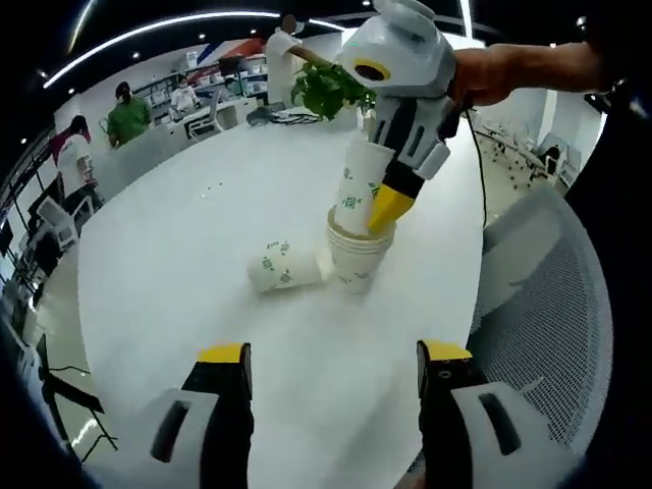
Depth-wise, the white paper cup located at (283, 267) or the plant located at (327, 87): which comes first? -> the white paper cup
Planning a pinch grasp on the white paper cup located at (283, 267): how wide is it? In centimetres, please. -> around 5.6 centimetres
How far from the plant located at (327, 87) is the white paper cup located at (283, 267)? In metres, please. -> around 0.704 metres
